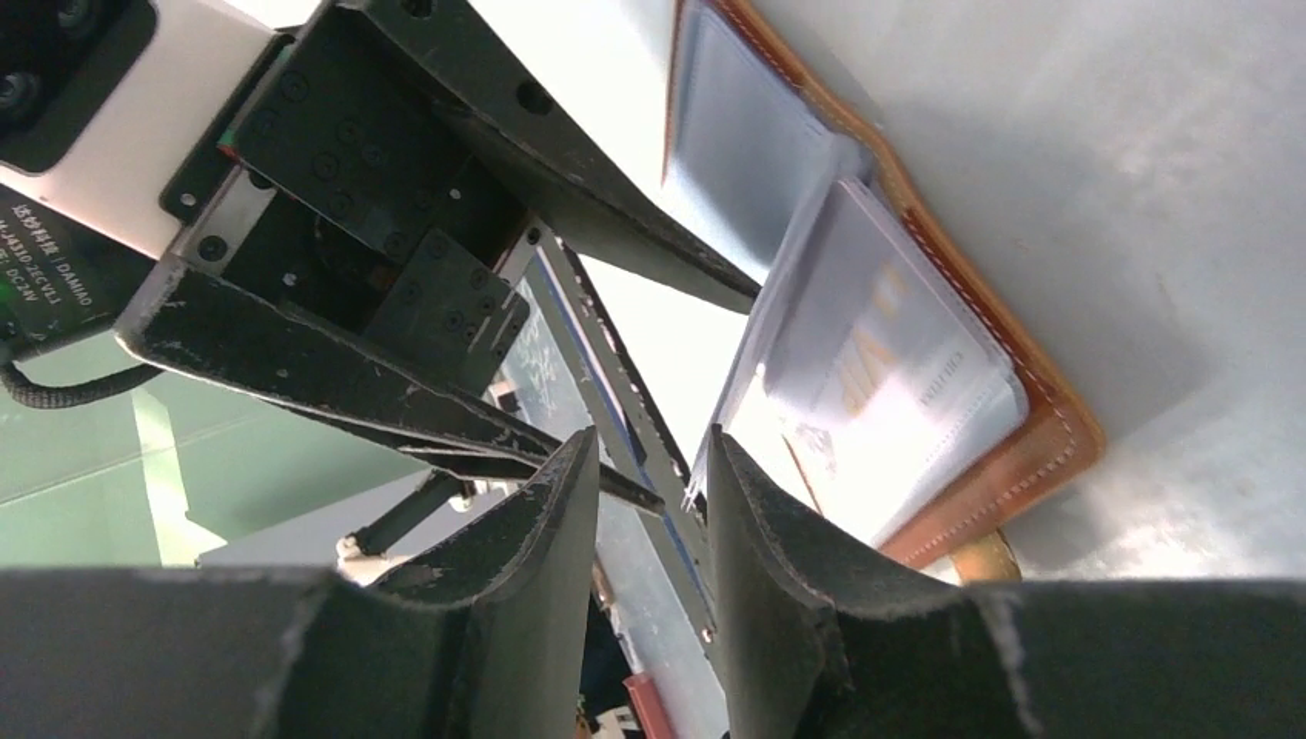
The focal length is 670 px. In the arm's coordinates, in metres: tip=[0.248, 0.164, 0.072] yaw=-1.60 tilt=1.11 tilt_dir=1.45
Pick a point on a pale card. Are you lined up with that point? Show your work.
Pale card: pixel (886, 361)
Spot straight below the gripper: (837, 370)
Error right in the picture: about 0.013 m
Error up in the picture: about 0.015 m
Picture right, in the arm's axes = (cos(yaw), sin(yaw)) = (cos(-1.60), sin(-1.60)) = (-0.029, -1.000)
Picture up, in the arm's axes = (-sin(yaw), cos(yaw)) = (1.000, -0.029)
Move = error right * picture right + error up * picture up = 0.013 * (-0.029, -1.000) + 0.015 * (1.000, -0.029) = (0.015, -0.013) m
Goal = tip + move = (0.248, 0.164) + (0.015, -0.013) = (0.263, 0.151) m
Length of the move = sqrt(0.015^2 + (-0.013)^2) = 0.01985 m
Lined up (within 0.02 m)? 0.01985 < 0.02, so yes
